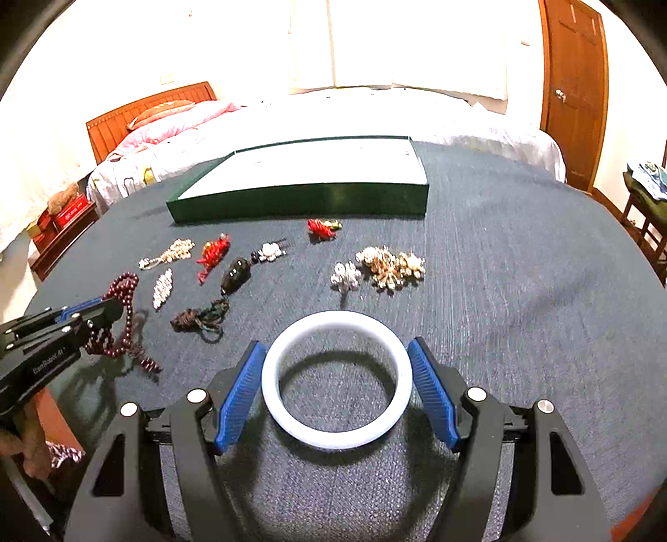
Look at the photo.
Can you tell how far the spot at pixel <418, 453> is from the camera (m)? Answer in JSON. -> {"answer_m": 0.10}
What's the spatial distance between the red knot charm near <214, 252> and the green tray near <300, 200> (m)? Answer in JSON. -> {"answer_m": 0.10}
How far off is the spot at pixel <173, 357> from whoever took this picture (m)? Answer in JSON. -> {"answer_m": 0.15}
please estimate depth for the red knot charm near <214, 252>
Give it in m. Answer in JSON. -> {"answer_m": 0.22}
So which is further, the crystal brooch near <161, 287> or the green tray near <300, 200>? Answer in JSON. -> {"answer": "green tray"}
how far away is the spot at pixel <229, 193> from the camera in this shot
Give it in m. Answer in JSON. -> {"answer_m": 0.26}
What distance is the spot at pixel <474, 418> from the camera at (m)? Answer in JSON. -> {"answer_m": 0.06}
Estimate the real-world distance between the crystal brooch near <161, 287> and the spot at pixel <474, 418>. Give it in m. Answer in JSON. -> {"answer_m": 0.25}
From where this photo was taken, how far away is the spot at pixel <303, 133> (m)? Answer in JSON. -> {"answer_m": 0.59}
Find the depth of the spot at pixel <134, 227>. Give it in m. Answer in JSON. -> {"answer_m": 0.33}
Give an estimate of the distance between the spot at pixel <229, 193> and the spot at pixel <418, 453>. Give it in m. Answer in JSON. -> {"answer_m": 0.29}
